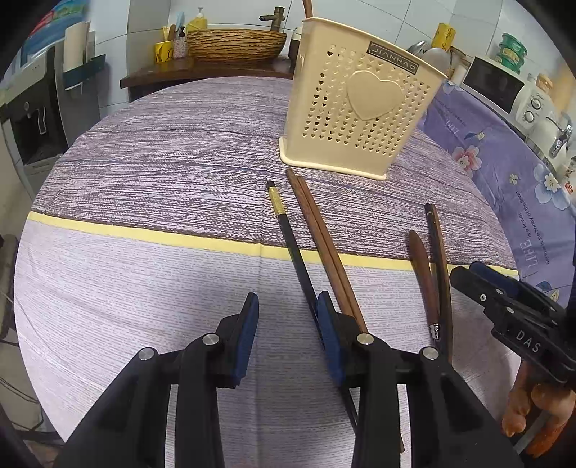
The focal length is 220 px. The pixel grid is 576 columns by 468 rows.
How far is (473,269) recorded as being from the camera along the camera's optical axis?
157 millimetres

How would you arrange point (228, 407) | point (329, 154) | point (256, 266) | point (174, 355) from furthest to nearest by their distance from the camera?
point (329, 154), point (256, 266), point (228, 407), point (174, 355)

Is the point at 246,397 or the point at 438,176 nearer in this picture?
the point at 246,397

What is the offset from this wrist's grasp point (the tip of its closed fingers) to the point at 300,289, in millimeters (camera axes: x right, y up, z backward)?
(8, 3, -13)

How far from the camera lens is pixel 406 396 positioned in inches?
4.14

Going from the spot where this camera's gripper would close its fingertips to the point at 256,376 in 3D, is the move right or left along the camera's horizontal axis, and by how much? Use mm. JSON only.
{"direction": "left", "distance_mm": 18}

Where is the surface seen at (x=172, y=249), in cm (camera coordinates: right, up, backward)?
(-8.2, -0.6, -14.0)

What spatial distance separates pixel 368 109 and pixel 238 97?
262mm

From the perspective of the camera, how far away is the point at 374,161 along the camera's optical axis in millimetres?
223

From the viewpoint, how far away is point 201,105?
28.6 centimetres

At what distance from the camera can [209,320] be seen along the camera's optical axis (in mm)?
119

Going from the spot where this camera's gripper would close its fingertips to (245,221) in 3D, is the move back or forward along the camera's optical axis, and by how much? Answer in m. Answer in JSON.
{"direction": "forward", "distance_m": 0.037}

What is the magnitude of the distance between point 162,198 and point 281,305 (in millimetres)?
132

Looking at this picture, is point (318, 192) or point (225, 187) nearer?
point (225, 187)

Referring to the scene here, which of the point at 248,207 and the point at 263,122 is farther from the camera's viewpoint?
the point at 263,122

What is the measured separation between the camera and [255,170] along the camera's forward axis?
20.6cm

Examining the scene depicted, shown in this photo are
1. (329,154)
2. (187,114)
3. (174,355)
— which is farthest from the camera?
(187,114)

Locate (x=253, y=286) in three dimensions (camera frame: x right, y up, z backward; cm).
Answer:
(-2.3, -2.9, -13.8)

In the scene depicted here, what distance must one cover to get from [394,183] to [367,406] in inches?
10.24

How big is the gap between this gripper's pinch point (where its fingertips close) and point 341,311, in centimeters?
3.8

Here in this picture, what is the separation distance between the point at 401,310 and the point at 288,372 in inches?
3.79

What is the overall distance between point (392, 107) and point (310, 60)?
3.50 inches

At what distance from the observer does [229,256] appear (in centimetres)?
14.7

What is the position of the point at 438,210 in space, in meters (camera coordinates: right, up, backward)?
(0.199, 0.042, -0.242)

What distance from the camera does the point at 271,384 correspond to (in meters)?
0.105

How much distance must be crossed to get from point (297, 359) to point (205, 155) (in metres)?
0.204

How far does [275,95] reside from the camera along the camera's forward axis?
35.6 centimetres
